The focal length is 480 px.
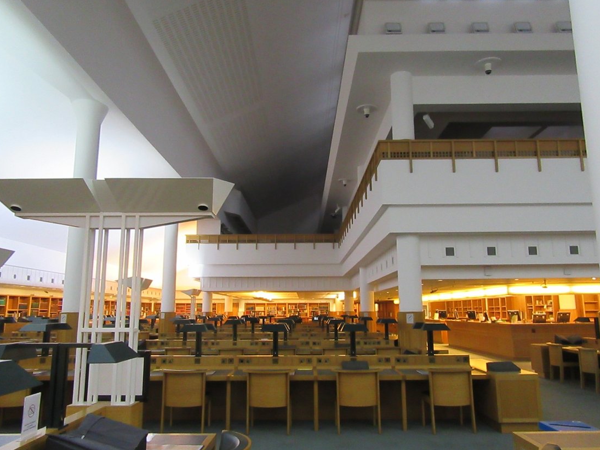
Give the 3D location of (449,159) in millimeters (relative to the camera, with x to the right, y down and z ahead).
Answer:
(2517, -1101, 8020)

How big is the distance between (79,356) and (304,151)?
16.6 m

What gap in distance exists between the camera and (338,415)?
474 cm

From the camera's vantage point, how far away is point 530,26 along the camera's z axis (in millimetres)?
9144

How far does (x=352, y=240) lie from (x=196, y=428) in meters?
8.51

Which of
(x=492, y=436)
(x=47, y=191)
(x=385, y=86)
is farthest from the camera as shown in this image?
(x=385, y=86)

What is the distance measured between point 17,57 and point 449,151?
6.85 meters

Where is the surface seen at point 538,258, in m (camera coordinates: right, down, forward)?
(4.14, 0.58, 8.27)

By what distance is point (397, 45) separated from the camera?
8.43 meters

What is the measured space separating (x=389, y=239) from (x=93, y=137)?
546cm

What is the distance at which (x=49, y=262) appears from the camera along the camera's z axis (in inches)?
592

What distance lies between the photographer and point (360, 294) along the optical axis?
14543 millimetres

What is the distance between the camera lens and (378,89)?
31.9ft

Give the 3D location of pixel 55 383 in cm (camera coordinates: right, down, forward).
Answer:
(-120, 78, 233)

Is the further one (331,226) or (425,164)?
(331,226)

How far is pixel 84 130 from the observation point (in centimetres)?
796

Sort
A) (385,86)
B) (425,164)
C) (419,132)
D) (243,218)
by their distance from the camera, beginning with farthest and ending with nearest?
(243,218), (419,132), (385,86), (425,164)

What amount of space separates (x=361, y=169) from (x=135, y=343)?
11.5 m

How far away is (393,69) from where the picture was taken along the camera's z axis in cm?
900

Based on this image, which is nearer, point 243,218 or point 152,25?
point 152,25

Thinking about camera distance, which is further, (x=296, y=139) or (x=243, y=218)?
(x=243, y=218)

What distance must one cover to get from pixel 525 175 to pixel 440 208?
1.54 meters

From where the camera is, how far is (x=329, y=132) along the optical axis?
60.2ft
